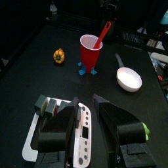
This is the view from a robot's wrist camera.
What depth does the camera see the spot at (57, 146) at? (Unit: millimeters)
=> 69 mm
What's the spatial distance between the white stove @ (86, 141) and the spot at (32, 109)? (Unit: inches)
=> 8.3 in
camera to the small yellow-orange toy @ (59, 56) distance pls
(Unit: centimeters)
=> 49.6 cm
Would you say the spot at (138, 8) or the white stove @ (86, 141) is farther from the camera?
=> The spot at (138, 8)
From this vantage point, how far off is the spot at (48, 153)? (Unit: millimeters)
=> 69 mm
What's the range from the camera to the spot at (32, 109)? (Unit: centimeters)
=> 36.7 cm
